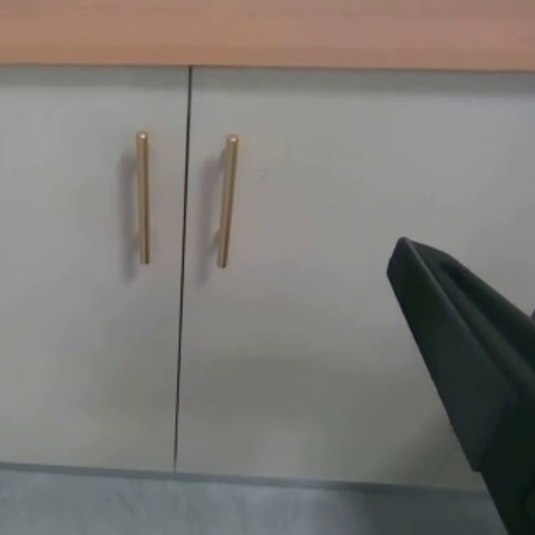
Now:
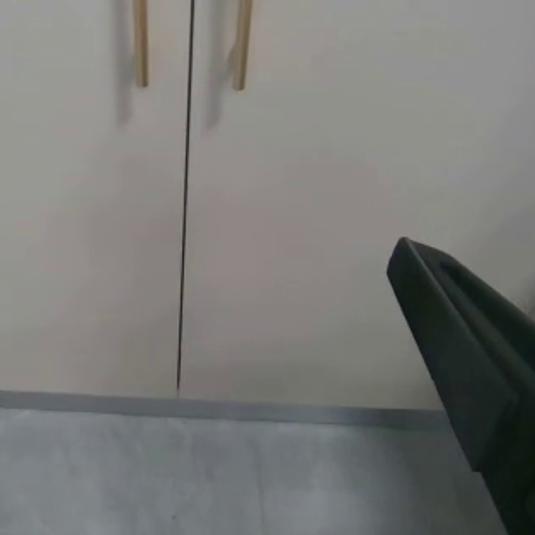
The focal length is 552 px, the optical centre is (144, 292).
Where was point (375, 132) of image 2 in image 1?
[335, 289]
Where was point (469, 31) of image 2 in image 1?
[407, 226]
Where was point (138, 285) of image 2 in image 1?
[141, 389]
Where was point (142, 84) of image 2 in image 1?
[144, 260]
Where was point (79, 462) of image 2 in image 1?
[89, 522]
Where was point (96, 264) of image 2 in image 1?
[105, 375]
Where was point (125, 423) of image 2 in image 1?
[129, 485]
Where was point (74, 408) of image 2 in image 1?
[84, 471]
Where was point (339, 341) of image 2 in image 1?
[312, 432]
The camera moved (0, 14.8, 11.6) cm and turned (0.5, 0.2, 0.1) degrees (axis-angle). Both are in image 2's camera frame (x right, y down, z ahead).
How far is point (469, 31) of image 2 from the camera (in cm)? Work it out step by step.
Match in image 1: (407, 226)
Lens distortion: too large to triangulate
Depth by eye ~ 43.3 cm
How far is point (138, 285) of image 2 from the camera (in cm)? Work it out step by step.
Match in image 1: (141, 389)
Lens distortion: small
Corrected for the turn = (141, 389) rotated by (-0.5, -0.2, -0.1) degrees = (139, 394)
Shift in y = 394 - 285 = 109 px
Pixels from centre = 394 - 292 = 102 px
Depth = (focal length * move down - pixels from centre * move ahead) / shift = (552 * 14.8 - 102 * 11.6) / 109 = (8169.6 - 1183.2) / 109 = 6986.4 / 109 = 64.1 cm
